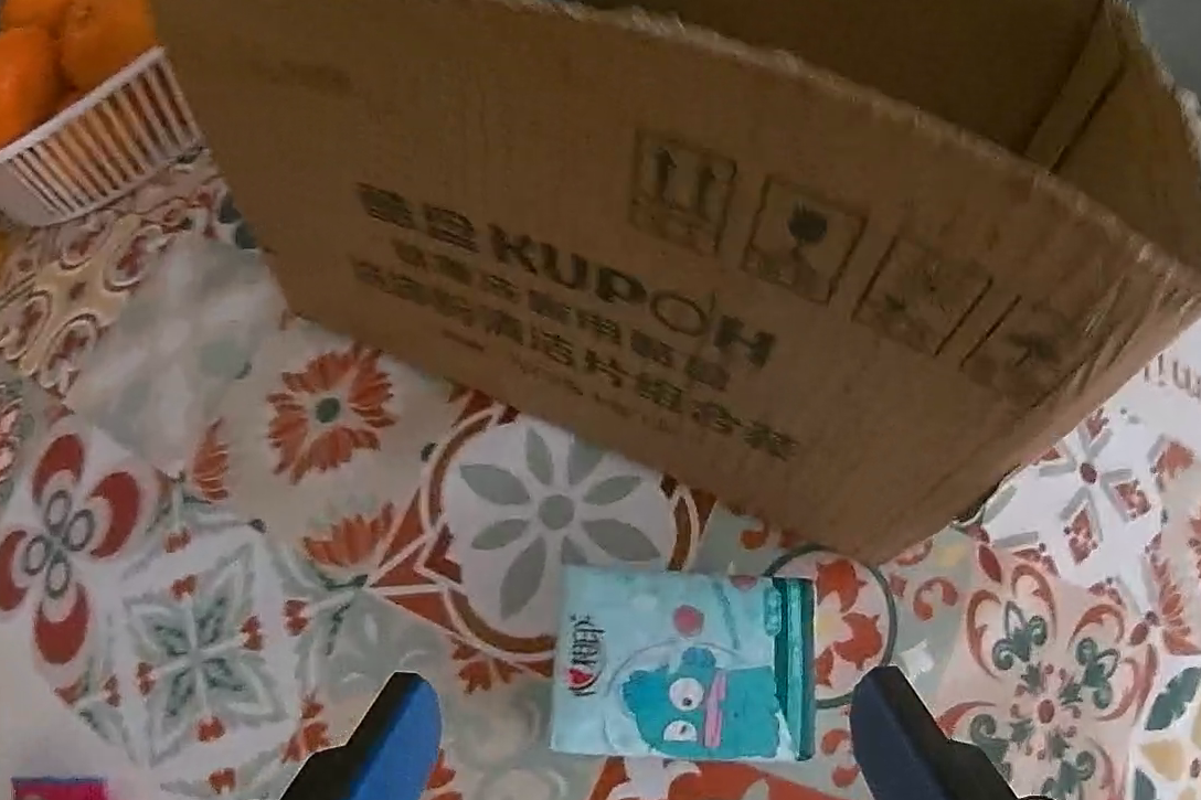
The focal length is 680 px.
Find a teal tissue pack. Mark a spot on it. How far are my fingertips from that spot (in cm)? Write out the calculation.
Where the fingertips would meet: pixel (648, 687), depth ≈ 12.9 cm
Teal tissue pack: pixel (666, 663), depth ≈ 17.5 cm
Ahead = object depth − fingertip depth = 17.5 − 12.9 = 4.6 cm
Right of the fingertips ≈ 0.5 cm
Down from the fingertips ≈ 0.6 cm
Total distance = √(ahead² + right² + down²) = √(4.6² + 0.5² + 0.6²) = 4.7 cm
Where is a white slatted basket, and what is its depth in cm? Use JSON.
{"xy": [133, 125], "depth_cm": 22.6}
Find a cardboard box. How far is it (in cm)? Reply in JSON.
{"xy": [819, 220], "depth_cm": 9.7}
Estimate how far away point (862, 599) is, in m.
0.212
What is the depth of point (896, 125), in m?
0.076
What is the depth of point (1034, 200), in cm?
7.5
